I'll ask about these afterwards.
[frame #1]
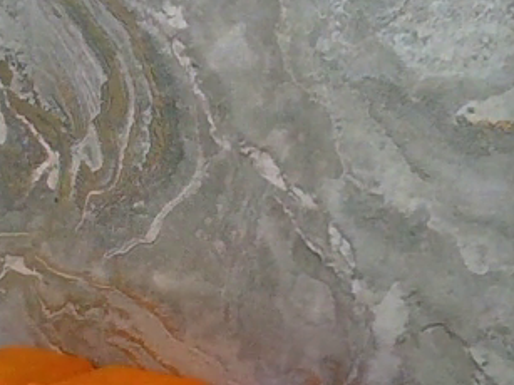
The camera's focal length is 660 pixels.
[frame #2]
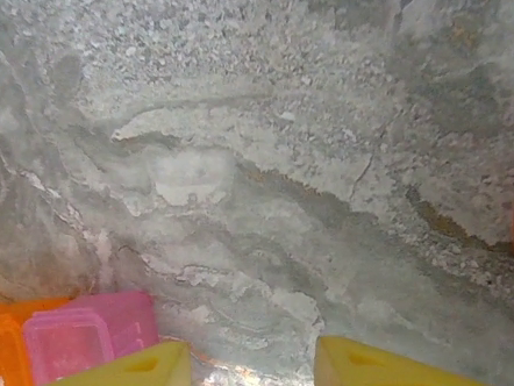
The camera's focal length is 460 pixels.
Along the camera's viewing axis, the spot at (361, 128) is 10.4 centimetres out.
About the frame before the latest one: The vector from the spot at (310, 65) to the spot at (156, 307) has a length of 5.4 centimetres.
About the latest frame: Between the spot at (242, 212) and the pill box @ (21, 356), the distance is 7.1 centimetres.
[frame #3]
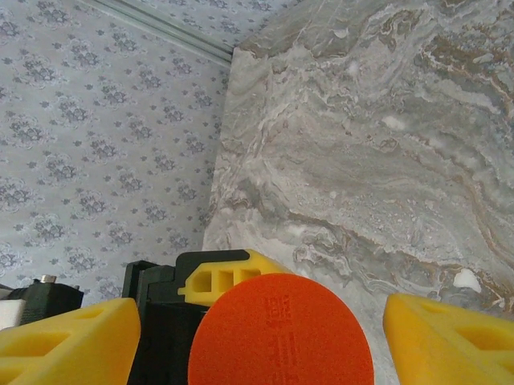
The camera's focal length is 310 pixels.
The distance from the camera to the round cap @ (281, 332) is 8.2 centimetres.
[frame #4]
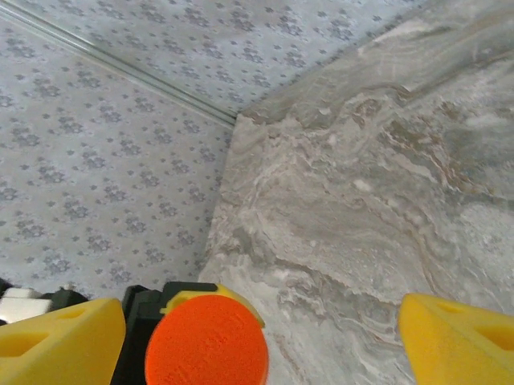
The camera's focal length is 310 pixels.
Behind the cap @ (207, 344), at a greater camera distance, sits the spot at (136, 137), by 62.6 centimetres.
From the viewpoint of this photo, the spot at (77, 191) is 67.4 centimetres away.
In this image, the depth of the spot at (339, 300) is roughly 40.7 centimetres.
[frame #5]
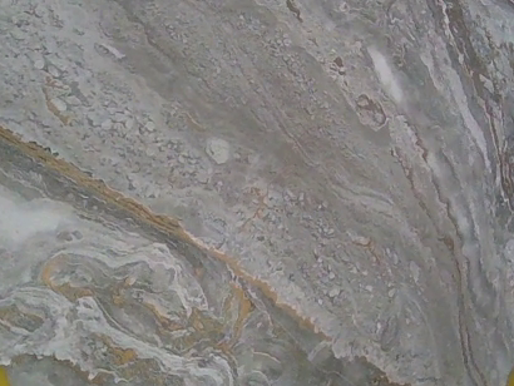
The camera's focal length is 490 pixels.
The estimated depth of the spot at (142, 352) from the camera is 16.8 centimetres.
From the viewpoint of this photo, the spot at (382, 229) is 24.4 centimetres away.
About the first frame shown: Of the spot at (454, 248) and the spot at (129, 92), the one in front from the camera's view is the spot at (454, 248).
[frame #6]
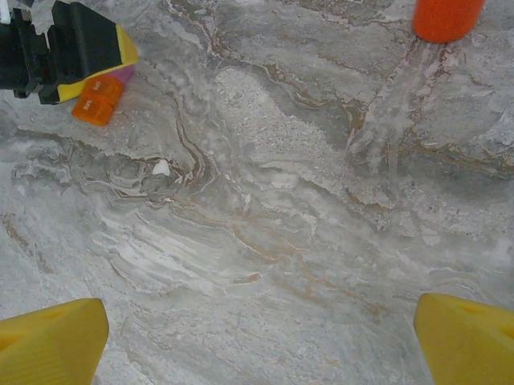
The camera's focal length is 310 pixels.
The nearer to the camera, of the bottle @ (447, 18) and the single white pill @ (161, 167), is the bottle.
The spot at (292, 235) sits 26.8 centimetres from the camera.
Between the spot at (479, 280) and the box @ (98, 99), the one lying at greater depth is the box @ (98, 99).
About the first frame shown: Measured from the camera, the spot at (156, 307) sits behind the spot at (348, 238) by 2.2 centimetres.
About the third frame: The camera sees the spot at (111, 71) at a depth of 64.5 centimetres.
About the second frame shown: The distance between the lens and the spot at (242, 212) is 11.7 centimetres.
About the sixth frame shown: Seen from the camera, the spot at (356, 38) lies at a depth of 30.3 centimetres.
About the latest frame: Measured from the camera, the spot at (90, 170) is 36.0 centimetres away.
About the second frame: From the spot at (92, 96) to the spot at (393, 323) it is 10.1 centimetres.
